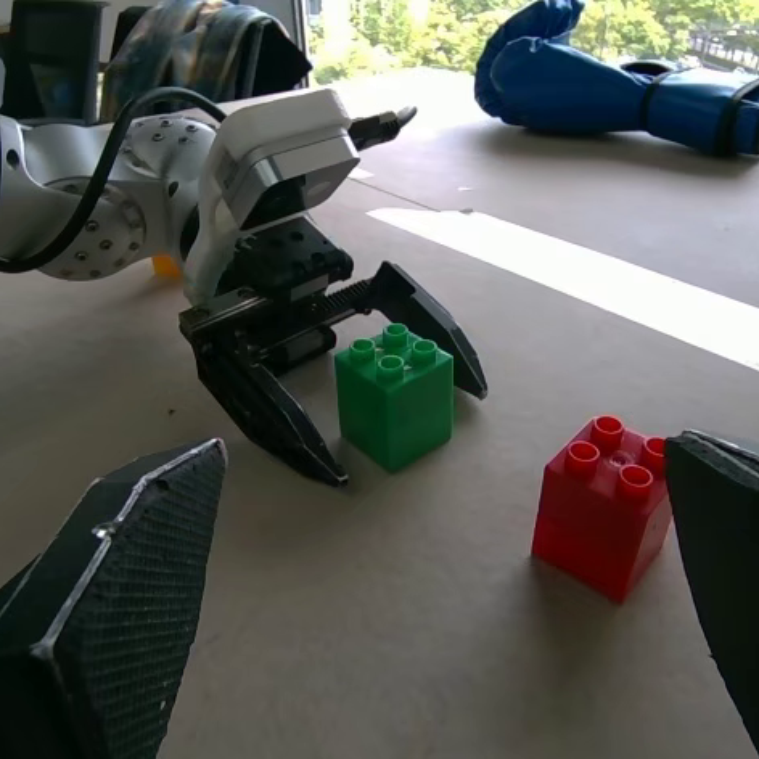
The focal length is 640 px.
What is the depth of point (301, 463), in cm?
23.2
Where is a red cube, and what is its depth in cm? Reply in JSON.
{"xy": [600, 505], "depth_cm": 17.6}
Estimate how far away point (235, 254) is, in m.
0.257
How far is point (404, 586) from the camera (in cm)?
19.3
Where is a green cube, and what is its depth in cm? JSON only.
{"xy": [394, 396], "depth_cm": 21.6}
